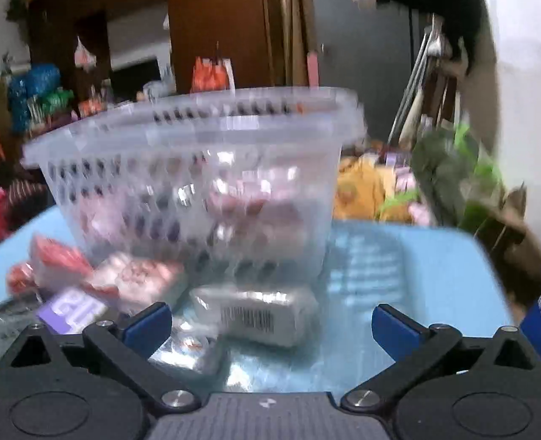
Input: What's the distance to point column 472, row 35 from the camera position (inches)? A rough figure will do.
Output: 33 inches
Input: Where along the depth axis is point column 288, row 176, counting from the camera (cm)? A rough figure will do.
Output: 17 centimetres
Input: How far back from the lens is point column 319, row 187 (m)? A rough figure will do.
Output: 0.18 metres
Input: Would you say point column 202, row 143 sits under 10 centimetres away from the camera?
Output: No
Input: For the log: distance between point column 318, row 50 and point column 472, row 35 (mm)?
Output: 1570 millimetres
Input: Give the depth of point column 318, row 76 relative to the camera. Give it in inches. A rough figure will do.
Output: 91 inches
